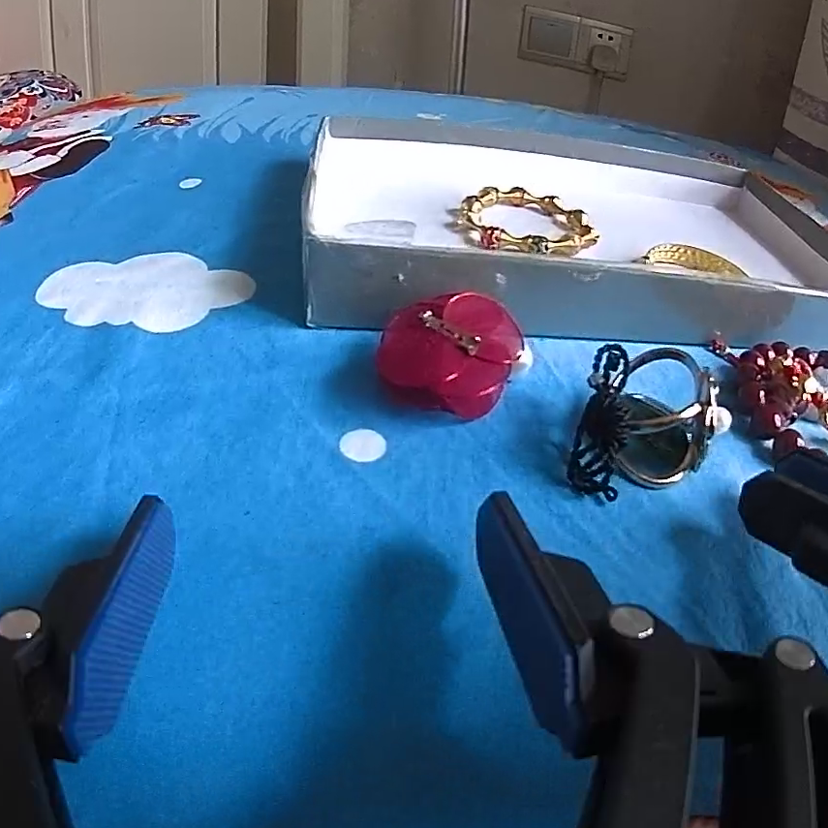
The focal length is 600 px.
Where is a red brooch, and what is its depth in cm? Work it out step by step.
Location: (449, 352)
Edges: (384, 332), (513, 367)
Span in the image = √((513 - 384)² + (367 - 332)²) = 134 px
Physical span ≈ 3.9 cm
Depth = focal length × physical span / span in the image = 600 × 3.9 / 134 = 17.5 cm
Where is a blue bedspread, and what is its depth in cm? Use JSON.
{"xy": [325, 746], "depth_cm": 9.7}
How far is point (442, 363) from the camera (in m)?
0.161
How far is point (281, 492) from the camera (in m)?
0.148
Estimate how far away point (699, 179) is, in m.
0.329
